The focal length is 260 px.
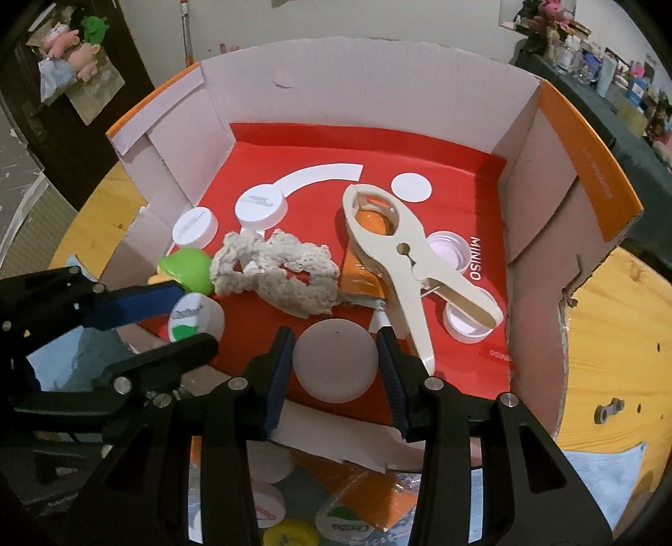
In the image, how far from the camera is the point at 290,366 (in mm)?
103

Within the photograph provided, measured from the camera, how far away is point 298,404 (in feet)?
0.394

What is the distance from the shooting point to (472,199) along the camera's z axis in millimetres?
178

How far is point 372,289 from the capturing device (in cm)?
14.3

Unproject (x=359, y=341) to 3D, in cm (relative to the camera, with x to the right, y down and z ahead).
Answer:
(1.1, 3.3, 11.3)

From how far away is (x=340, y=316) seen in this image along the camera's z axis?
144 mm

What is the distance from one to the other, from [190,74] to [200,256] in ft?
0.533

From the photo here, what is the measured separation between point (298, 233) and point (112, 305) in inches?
5.05

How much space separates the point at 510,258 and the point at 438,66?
14.2 cm

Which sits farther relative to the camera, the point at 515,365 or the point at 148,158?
the point at 148,158

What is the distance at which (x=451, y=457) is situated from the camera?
0.046m

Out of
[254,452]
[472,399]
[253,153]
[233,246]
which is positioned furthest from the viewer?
[253,153]

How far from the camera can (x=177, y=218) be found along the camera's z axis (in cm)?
19.6

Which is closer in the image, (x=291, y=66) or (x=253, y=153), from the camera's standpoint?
(x=291, y=66)

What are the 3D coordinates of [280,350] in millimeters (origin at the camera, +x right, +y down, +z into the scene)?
(-21, 33, 97)

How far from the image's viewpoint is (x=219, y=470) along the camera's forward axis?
1.66 inches

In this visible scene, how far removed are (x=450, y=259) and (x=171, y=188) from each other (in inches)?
8.72

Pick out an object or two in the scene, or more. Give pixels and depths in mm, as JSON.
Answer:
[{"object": "box floor", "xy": [454, 177], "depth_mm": 189}, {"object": "Cestbon cap", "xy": [193, 321], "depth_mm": 106}, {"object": "plain white round lid", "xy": [335, 366], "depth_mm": 107}, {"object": "big cream clamp", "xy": [403, 256], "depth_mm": 129}, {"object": "cream scrunchie", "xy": [277, 273], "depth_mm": 138}, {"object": "orange packet", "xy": [361, 277], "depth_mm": 146}]
